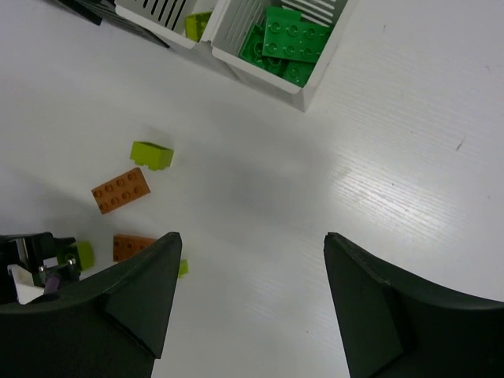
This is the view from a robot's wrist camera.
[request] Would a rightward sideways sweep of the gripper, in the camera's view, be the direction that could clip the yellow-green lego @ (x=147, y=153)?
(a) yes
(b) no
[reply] b
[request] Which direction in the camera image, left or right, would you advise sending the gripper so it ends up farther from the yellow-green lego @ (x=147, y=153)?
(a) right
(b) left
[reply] a
